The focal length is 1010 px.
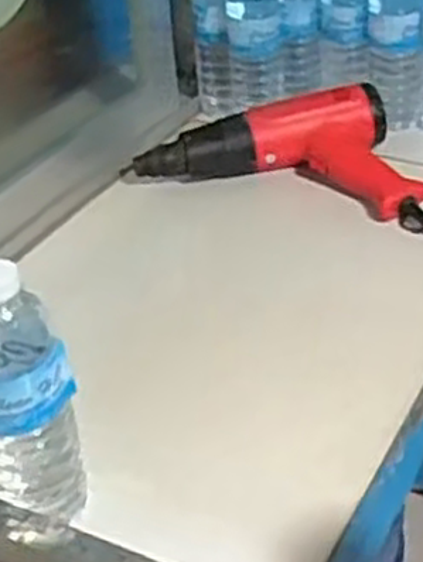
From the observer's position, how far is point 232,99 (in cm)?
117.0

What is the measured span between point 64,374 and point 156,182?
1.472 ft

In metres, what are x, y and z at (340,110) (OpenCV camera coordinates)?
(0.135, -0.179, 1.044)

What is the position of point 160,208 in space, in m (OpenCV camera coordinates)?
(-0.054, -0.078, 1.077)

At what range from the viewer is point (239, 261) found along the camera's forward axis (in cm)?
105.7

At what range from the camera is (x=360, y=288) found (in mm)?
1007

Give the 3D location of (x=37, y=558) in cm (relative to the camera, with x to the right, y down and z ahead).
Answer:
(-10.5, 16.8, 65.5)

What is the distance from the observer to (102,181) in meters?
1.111

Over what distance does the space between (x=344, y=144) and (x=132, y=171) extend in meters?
0.231

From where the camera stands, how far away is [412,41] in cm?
106.1

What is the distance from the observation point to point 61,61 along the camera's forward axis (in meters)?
1.302

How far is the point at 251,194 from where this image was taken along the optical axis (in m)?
1.058

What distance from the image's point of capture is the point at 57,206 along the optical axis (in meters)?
1.099

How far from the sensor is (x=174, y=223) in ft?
3.530
